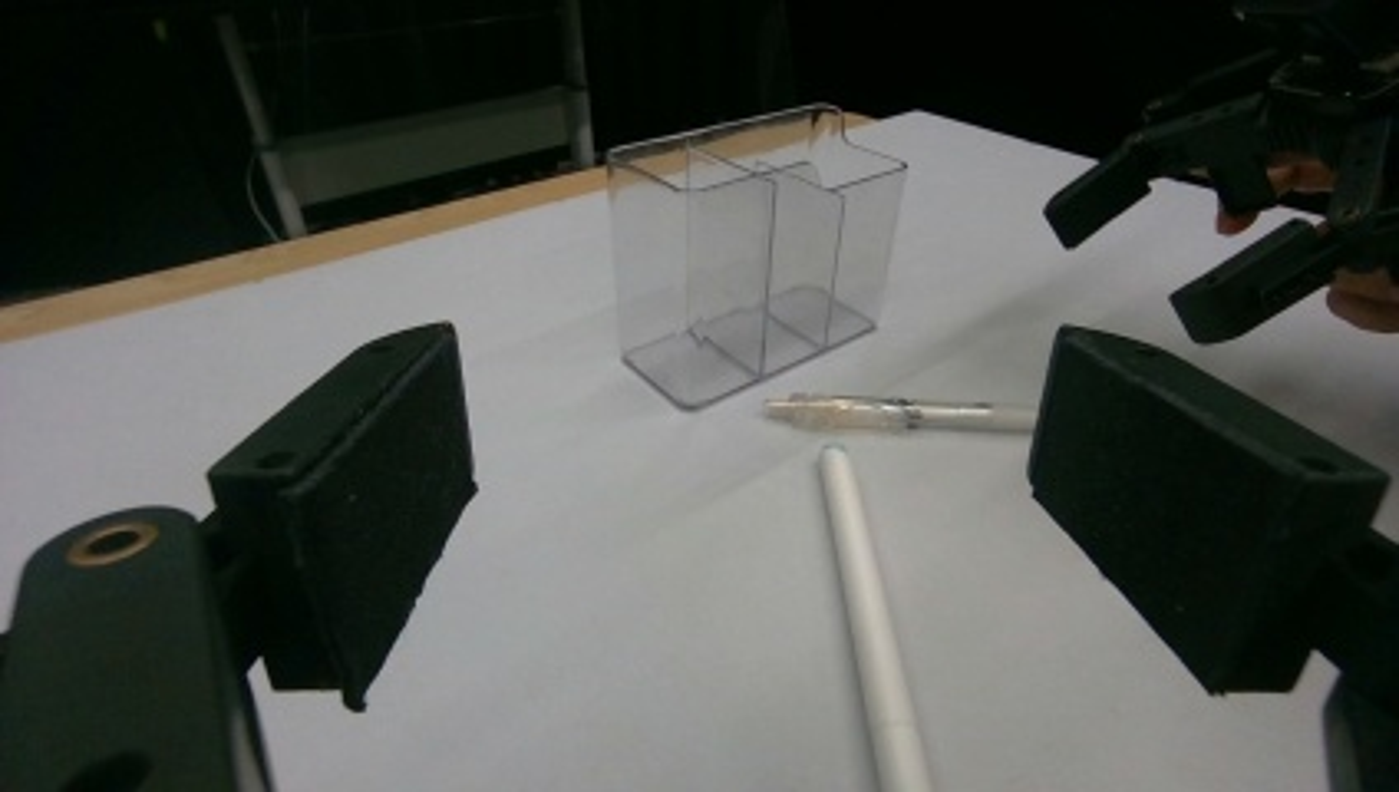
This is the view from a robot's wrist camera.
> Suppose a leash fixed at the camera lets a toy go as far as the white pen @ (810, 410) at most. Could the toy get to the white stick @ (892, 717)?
Yes.
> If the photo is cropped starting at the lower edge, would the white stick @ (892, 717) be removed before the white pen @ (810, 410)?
Yes.
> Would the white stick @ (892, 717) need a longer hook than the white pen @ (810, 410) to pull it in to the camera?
No.
